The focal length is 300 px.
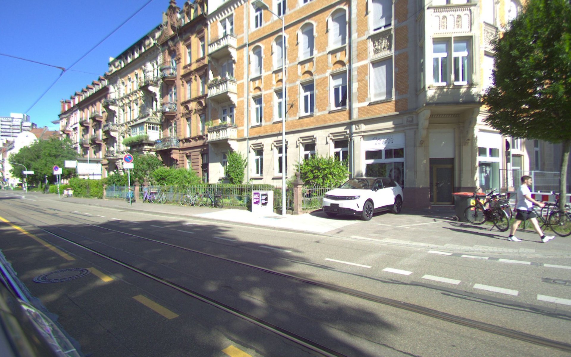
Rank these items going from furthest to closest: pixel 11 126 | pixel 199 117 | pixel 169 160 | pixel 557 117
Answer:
pixel 169 160 > pixel 199 117 > pixel 11 126 > pixel 557 117

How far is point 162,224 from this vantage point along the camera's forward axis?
11.0 m

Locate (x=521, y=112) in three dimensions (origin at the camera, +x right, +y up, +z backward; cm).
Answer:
(831, 218, -1027)

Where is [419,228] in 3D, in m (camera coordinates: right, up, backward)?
(4.19, -1.50, -9.01)

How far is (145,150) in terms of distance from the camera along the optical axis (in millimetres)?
32202

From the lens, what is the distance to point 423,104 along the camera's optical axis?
14.4m

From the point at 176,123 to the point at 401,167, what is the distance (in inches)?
931

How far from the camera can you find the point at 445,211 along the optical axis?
42.8 ft

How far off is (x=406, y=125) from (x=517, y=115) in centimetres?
577

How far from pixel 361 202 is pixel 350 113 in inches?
330

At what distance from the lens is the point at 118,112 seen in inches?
1649

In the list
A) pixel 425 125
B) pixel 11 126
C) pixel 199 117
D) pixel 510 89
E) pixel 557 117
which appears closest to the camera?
pixel 557 117

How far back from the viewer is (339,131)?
1852 cm

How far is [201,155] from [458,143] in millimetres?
21728

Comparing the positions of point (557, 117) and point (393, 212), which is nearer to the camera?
point (557, 117)

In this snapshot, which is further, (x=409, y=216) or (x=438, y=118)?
(x=438, y=118)

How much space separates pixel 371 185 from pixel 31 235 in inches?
448

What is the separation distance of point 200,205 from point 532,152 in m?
20.4

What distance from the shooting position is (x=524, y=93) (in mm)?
9547

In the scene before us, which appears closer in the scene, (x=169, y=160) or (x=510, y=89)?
(x=510, y=89)

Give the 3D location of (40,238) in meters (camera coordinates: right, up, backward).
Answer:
(-6.52, -1.60, -8.03)

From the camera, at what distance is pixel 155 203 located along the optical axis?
69.8ft

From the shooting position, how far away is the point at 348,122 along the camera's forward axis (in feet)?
59.2
